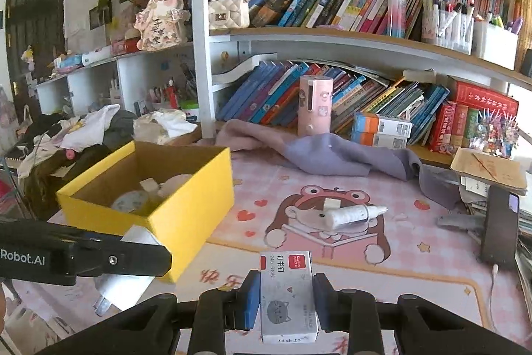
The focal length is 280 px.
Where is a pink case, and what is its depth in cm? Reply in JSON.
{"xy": [316, 89], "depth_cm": 59.3}
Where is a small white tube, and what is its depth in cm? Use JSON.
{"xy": [336, 218], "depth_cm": 44.1}
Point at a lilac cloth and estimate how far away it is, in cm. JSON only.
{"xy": [322, 154], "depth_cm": 59.2}
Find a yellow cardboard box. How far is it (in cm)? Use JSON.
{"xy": [187, 218], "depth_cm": 36.7}
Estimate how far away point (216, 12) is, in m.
0.551
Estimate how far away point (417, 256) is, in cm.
40.6
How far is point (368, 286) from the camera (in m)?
0.362
